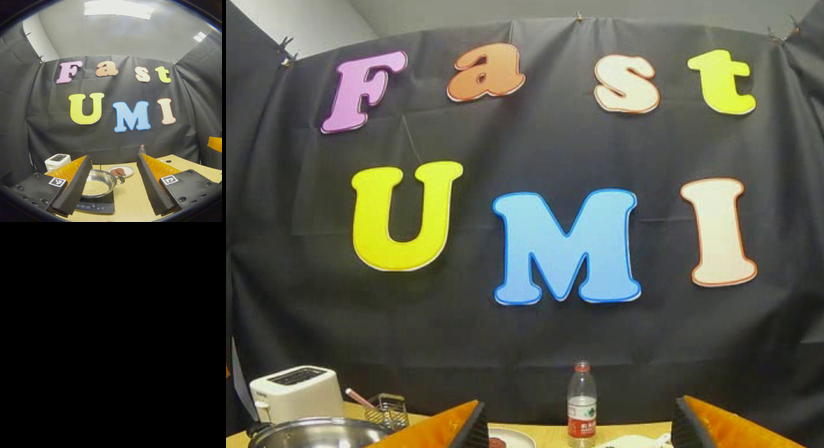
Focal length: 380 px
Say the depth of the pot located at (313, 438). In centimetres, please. 46.4
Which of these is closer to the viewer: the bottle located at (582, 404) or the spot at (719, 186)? bottle located at (582, 404)
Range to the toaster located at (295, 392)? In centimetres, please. 55.8
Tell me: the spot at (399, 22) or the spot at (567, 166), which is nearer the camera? spot at (567, 166)
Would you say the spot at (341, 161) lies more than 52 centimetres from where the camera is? yes
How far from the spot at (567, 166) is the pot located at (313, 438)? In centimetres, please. 88.6
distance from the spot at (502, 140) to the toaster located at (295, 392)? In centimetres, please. 84.2
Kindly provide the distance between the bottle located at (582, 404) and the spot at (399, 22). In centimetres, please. 276.7
